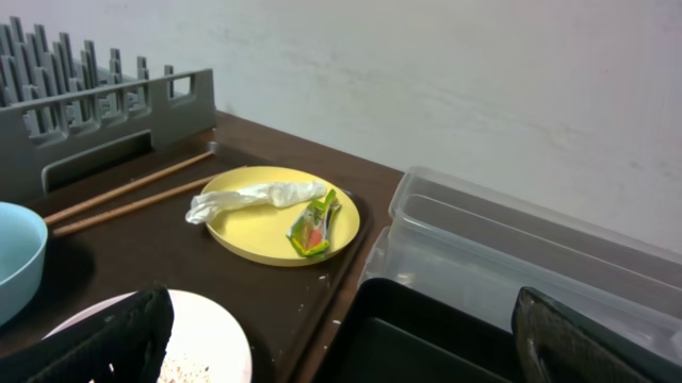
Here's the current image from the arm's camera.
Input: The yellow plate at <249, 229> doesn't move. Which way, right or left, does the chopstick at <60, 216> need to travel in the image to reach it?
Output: Right.
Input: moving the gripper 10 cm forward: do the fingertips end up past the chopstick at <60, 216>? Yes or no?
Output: No.
